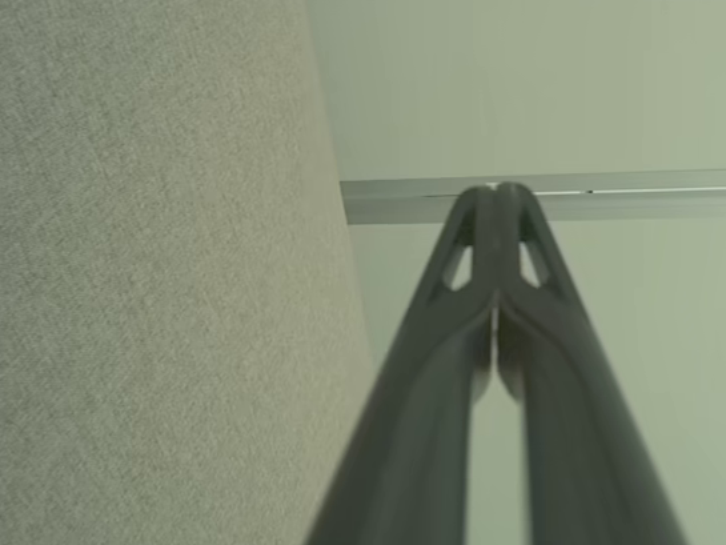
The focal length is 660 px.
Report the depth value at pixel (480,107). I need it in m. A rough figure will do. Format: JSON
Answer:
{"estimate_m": 0.82}
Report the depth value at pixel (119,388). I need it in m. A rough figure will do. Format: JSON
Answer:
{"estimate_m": 0.27}
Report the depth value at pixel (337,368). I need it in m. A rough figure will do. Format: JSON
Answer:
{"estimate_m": 0.52}
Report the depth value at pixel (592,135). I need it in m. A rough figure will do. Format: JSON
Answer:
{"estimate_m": 0.81}
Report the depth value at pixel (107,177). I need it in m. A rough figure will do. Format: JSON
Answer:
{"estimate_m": 0.25}
